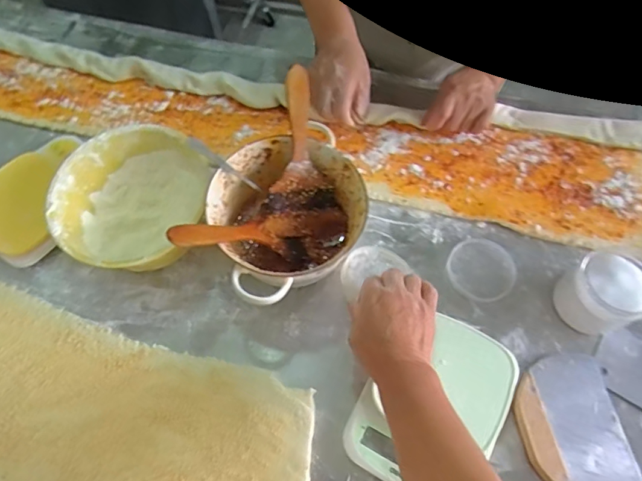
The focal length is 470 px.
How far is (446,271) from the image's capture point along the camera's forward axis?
0.630 m

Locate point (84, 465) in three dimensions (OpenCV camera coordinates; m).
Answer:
(-0.269, 0.255, 0.519)

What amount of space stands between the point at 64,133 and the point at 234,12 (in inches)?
52.56

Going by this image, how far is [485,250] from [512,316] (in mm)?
90

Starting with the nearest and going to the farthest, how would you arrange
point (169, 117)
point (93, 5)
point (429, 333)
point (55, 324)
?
point (429, 333)
point (55, 324)
point (169, 117)
point (93, 5)

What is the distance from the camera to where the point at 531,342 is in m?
0.591

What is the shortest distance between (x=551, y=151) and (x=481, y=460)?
0.503m

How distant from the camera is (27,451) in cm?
52.5

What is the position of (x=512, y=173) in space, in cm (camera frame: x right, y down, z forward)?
(27.1, -9.4, 68.5)

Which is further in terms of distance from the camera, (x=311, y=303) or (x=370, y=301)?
(x=311, y=303)

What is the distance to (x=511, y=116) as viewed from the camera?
724 mm

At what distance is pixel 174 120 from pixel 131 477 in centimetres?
50.2

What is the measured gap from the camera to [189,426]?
0.539 meters

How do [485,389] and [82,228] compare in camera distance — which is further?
[82,228]

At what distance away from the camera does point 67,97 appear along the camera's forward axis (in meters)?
0.755

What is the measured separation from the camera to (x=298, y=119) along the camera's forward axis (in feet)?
1.932

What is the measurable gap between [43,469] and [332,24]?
2.209 ft

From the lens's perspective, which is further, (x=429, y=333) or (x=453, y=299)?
(x=453, y=299)

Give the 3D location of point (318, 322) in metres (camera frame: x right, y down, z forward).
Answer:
(-0.004, 0.105, 0.600)

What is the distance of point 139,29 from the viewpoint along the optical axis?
2.696 feet

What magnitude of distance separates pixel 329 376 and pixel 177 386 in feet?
0.604

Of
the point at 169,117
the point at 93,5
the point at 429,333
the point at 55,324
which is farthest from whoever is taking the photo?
the point at 93,5

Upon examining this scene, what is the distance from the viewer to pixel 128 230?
25.31 inches
